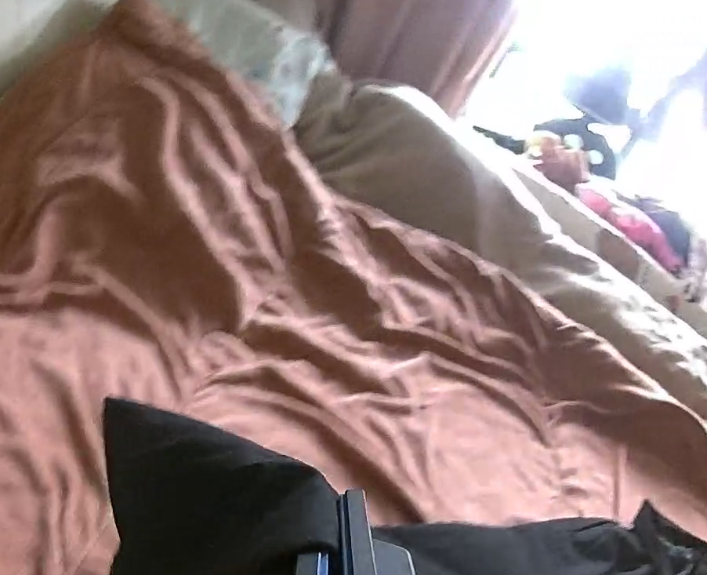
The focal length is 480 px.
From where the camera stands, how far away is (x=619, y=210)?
4.950 ft

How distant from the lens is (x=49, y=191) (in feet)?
1.352

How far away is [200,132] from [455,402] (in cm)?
44.0

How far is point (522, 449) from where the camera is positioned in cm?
50.9

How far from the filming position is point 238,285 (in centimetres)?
47.8

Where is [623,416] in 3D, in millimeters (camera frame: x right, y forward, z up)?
(416, 633, -177)

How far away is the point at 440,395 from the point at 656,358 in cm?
61.7

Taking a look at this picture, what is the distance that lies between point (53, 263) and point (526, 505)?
515 mm

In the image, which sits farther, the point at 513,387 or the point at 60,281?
the point at 513,387

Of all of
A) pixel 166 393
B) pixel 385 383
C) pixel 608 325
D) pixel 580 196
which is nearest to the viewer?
pixel 166 393

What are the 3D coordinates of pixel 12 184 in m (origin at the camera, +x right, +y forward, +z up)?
(-0.347, 0.402, 0.125)

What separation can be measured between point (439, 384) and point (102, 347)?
0.364 m

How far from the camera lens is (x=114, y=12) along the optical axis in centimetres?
60.3

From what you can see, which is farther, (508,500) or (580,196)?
(580,196)

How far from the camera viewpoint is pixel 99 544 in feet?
0.691

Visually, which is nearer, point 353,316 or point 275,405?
point 275,405

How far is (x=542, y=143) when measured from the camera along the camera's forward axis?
1724 mm

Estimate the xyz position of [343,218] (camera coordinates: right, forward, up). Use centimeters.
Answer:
(-1.3, 66.6, 9.6)

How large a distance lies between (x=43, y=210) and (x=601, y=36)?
202.5 cm

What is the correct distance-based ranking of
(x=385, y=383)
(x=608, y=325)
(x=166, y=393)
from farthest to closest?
1. (x=608, y=325)
2. (x=385, y=383)
3. (x=166, y=393)

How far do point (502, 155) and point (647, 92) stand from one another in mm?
873

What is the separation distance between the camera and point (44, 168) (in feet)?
1.383

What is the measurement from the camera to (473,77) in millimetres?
1274
